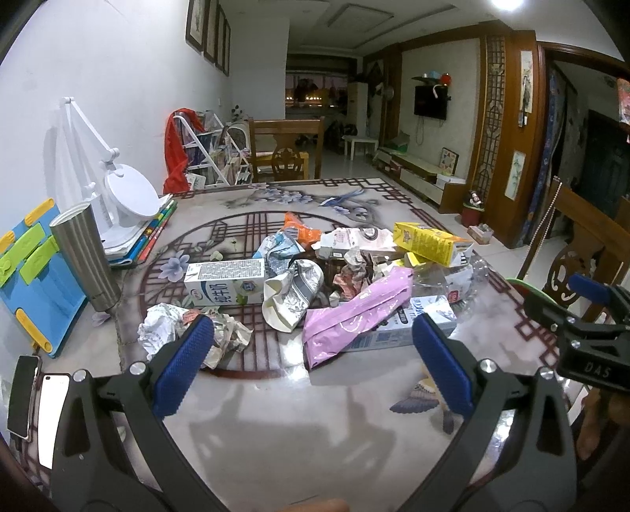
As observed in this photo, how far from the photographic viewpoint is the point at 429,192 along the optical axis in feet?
8.634

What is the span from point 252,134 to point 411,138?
308.8 centimetres

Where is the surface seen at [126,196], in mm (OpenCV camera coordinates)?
(-378, -102, 378)

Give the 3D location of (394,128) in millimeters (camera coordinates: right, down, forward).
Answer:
(1435, -2081, 3761)

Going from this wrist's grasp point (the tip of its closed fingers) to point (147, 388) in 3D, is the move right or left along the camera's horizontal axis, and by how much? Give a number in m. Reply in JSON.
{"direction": "left", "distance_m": 0.055}

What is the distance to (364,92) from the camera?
4268mm

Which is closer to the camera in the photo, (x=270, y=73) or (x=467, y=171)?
(x=467, y=171)

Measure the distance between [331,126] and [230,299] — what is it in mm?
5547

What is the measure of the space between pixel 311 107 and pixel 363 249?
5.453m

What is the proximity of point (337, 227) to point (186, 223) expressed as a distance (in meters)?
0.362

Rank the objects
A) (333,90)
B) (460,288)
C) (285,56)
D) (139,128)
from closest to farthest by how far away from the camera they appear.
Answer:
(460,288) → (139,128) → (285,56) → (333,90)

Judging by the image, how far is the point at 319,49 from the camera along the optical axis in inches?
152.89

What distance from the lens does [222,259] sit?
1.351 feet

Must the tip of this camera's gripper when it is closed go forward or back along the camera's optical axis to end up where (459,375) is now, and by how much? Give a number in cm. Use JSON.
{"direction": "back", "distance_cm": 6.7}

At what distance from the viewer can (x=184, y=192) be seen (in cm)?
72.9

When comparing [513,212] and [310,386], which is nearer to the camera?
[310,386]

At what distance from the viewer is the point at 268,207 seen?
0.605 metres

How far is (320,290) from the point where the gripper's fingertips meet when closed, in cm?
22.5

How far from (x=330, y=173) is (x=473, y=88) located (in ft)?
7.841

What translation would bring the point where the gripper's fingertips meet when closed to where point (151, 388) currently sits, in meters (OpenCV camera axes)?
(-0.053, 0.012, -0.074)

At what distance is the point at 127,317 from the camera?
277mm

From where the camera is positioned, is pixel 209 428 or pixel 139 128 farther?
pixel 139 128

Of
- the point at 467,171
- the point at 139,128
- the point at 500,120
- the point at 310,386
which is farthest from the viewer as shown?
the point at 467,171

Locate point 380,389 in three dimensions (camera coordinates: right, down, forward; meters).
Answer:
(0.071, 0.152, 0.218)

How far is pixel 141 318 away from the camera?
281 millimetres

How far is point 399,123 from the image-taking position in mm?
3573

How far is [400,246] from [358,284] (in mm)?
125
